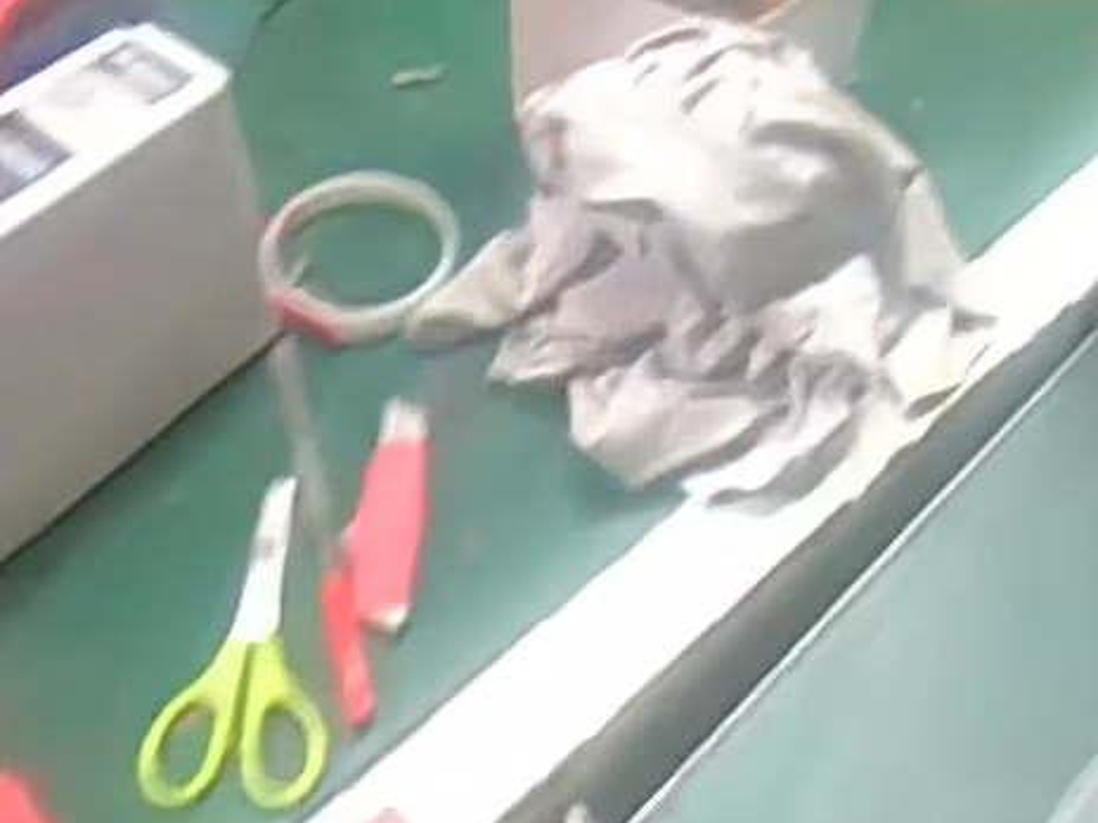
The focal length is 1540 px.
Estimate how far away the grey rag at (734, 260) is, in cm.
63.3
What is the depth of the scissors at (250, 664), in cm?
56.9
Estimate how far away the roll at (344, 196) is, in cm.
67.7
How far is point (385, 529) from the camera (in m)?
0.605
